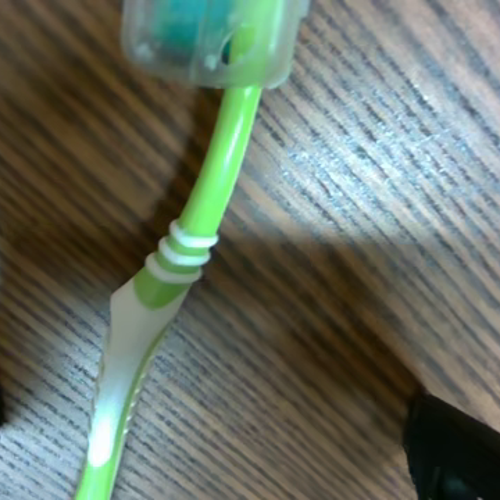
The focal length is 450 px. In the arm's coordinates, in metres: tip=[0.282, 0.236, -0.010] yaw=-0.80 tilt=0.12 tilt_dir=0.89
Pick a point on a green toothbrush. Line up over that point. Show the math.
Green toothbrush: at (206, 42)
Spot straight below the gripper: (195, 408)
Error right in the picture ~ 0.001 m
Error up in the picture ~ 0.070 m
Picture right, in the arm's axes = (cos(yaw), sin(yaw)) = (cos(-0.80), sin(-0.80)) = (0.697, -0.717)
Picture up, in the arm's axes = (-sin(yaw), cos(yaw)) = (0.717, 0.697)
Move = error right * picture right + error up * picture up = 0.001 * (0.697, -0.717) + 0.070 * (0.717, 0.697) = (0.051, 0.048) m
Goal = tip + move = (0.282, 0.236) + (0.051, 0.048) = (0.333, 0.284) m
Length of the move = sqrt(0.051**2 + 0.048**2) = 0.070 m
Lined up to begin with (within 0.02 m)? 0.070 >= 0.02, so no
